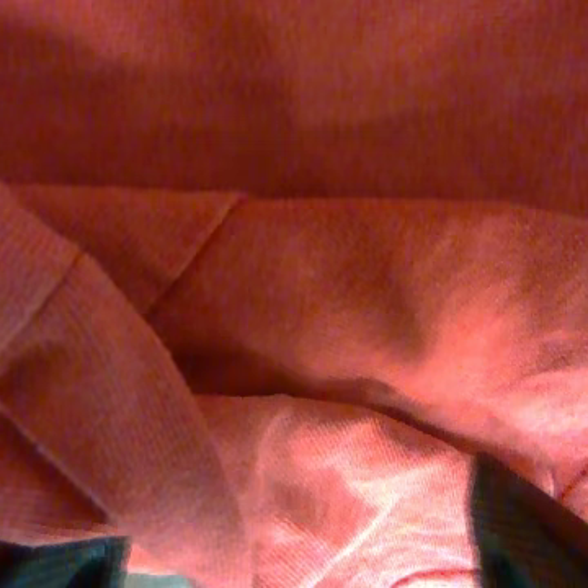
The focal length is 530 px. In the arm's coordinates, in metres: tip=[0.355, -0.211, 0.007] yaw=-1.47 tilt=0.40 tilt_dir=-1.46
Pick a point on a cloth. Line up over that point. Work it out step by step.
Cloth: pixel (232, 255)
Going straight down, the gripper lands at: (282, 454)
Gap right in the image ≈ -0.006 m
Gap up in the image ≈ 0.040 m
Image right, in the arm's axes = (cos(yaw), sin(yaw)) = (cos(-1.47), sin(-1.47)) = (0.101, -0.995)
Image up, in the arm's axes = (-sin(yaw), cos(yaw)) = (0.995, 0.101)
Move = gap right × image right + gap up × image up = -0.006 × (0.101, -0.995) + 0.040 × (0.995, 0.101) = (0.039, 0.010) m
New position = tip + move = (0.355, -0.211) + (0.039, 0.010) = (0.394, -0.201) m
Length of the move = √(0.039² + 0.010²) = 0.040 m
Lined up before the move (within 0.02 m)? 0.040 ≥ 0.02, so no
